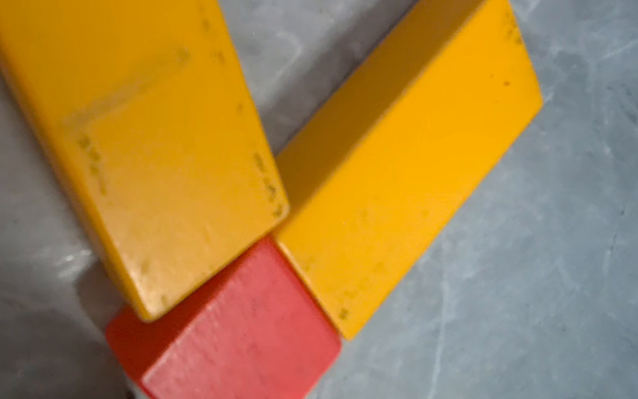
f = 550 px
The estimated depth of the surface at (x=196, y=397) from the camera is 9.3 cm.
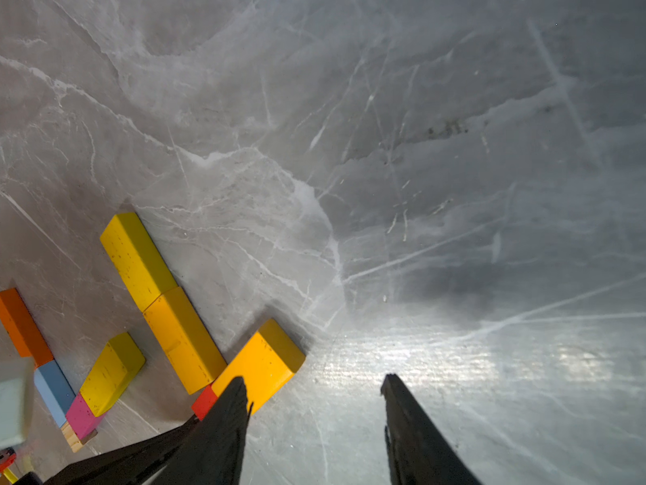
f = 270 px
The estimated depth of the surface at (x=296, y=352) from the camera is 15.3 cm.
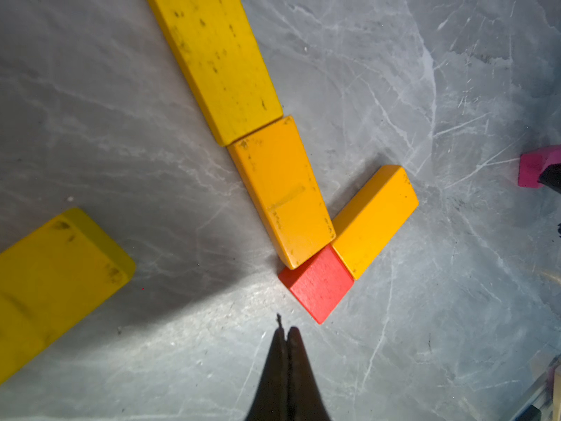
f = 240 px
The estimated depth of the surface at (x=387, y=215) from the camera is 13.4 cm.
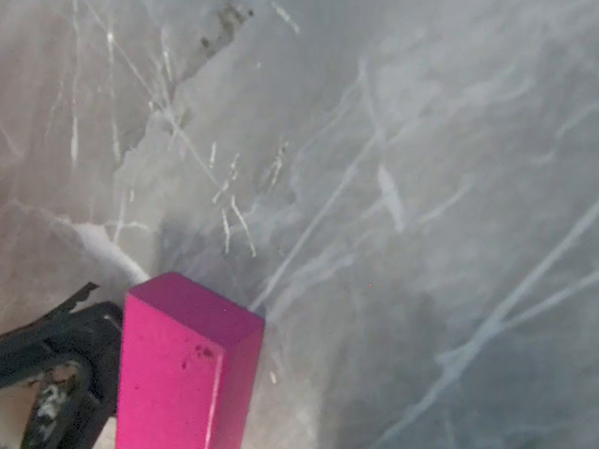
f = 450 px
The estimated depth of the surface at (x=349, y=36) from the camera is 8.0 cm.
